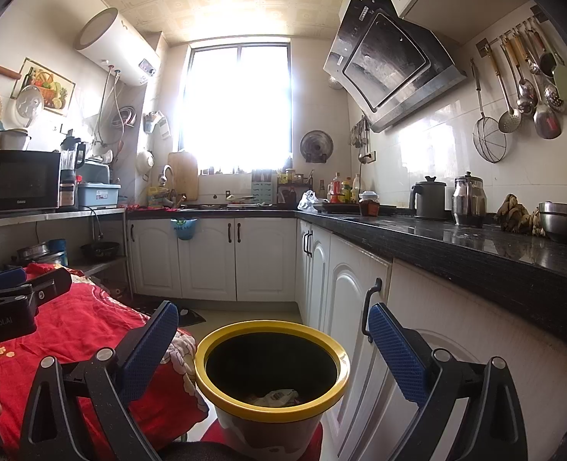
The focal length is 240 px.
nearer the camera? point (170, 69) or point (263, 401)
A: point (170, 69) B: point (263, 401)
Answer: B
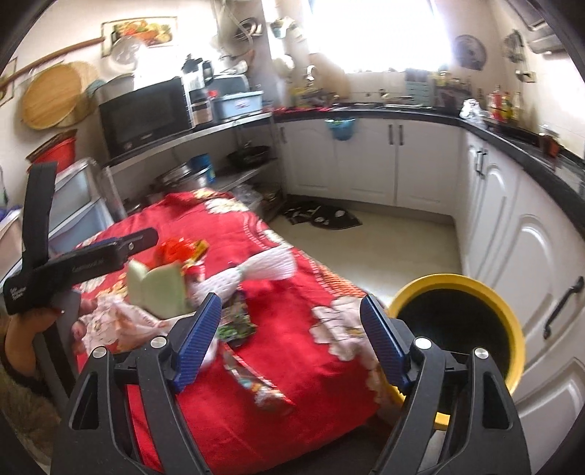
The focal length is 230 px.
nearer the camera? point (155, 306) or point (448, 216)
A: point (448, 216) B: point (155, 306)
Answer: B
